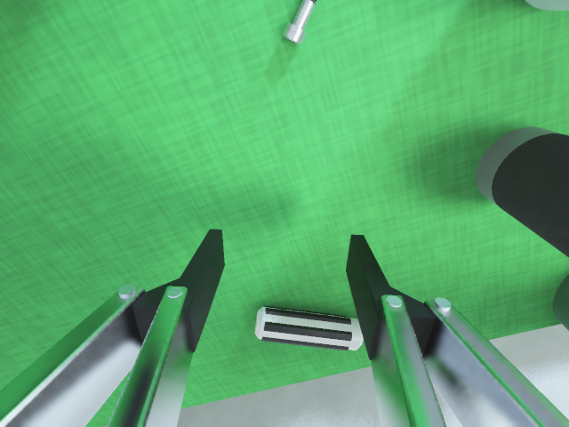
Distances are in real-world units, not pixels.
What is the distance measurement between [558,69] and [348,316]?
189mm

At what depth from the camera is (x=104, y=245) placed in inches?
7.63

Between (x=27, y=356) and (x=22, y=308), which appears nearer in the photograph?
(x=22, y=308)

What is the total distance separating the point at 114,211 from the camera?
0.597 feet

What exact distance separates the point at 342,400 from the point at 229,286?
407 millimetres

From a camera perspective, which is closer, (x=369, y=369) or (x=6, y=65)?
(x=6, y=65)

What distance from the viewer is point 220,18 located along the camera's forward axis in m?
0.14

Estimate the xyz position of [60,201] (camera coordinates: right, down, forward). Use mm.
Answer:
(-134, -7, 178)

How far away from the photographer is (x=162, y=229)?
188 millimetres

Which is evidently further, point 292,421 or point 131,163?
point 292,421

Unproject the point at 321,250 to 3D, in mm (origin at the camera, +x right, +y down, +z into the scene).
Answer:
(24, 24, 197)

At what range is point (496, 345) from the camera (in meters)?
0.48

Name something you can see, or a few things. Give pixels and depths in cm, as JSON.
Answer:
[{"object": "screwdriver", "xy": [308, 328], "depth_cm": 20.4}, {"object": "bolt", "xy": [300, 22], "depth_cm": 13.0}]

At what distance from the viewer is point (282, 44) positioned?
140 mm

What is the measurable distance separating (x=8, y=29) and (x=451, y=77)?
20.9 centimetres

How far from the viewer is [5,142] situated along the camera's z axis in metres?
0.16

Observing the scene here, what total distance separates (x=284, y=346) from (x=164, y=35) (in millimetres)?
224

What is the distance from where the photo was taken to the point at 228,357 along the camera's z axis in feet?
0.81
